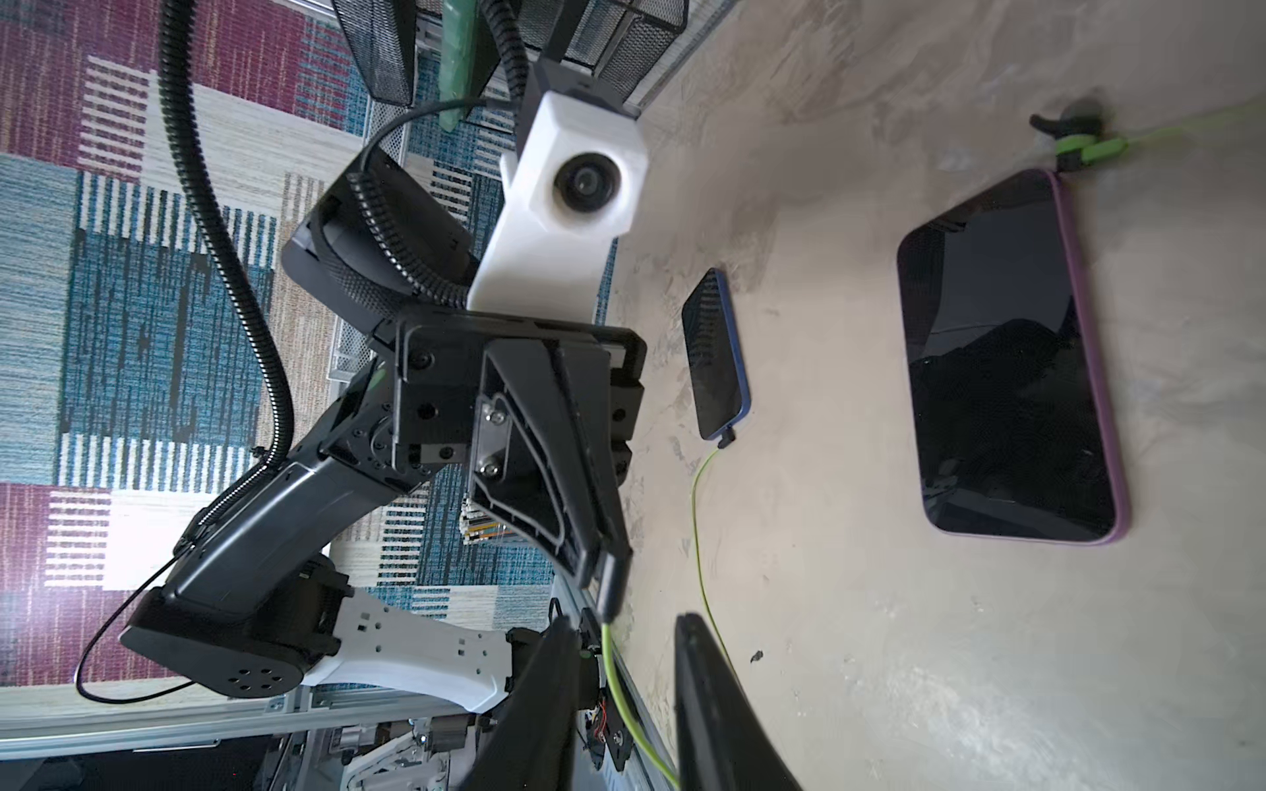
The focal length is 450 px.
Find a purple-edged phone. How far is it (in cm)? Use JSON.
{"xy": [1013, 416], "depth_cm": 19.2}
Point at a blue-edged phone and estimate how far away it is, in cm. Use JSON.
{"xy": [719, 377], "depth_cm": 41.2}
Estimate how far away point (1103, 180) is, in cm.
17.9
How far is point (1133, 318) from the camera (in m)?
0.166
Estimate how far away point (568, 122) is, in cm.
13.6
